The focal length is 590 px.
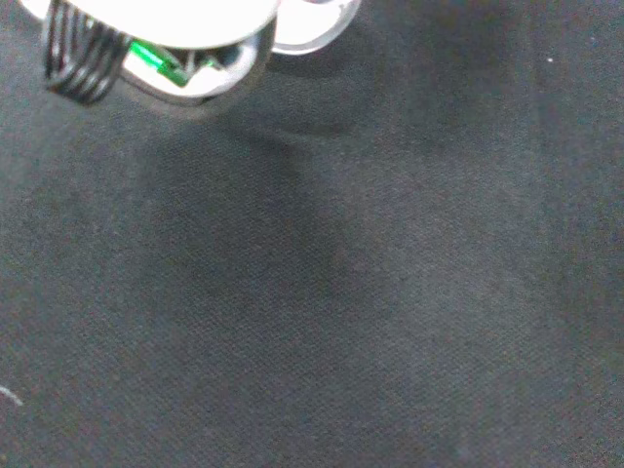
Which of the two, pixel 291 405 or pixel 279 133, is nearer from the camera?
pixel 291 405

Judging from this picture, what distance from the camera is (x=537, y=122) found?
143 mm

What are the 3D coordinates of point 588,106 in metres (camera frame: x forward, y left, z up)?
(0.147, -0.067, 0.031)

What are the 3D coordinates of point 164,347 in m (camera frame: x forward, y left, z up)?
(0.107, 0.027, -0.020)

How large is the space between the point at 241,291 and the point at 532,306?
5.8cm

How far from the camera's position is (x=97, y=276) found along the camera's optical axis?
0.112 meters

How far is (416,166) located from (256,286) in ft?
0.151

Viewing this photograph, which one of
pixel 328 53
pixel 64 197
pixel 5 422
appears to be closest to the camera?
pixel 5 422

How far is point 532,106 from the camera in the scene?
5.71 inches

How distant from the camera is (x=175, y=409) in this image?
10.2 cm

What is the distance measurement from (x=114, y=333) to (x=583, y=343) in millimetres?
89

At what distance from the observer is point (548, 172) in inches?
5.35

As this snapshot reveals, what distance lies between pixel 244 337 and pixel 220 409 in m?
0.013

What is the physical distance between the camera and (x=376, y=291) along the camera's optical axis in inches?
4.60

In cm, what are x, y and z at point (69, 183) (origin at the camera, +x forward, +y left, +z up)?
(12.1, 4.9, 1.0)

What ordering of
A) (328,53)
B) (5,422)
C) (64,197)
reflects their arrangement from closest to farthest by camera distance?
(5,422) < (64,197) < (328,53)

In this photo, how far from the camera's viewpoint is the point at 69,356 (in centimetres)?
10.4

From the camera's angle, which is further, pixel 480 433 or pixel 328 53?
pixel 328 53

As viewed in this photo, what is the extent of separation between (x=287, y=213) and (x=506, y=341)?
5.0 cm

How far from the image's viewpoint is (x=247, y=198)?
0.405 ft

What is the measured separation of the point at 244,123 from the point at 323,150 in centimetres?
1.9

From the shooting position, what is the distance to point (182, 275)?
114 millimetres

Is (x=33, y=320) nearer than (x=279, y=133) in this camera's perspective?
Yes
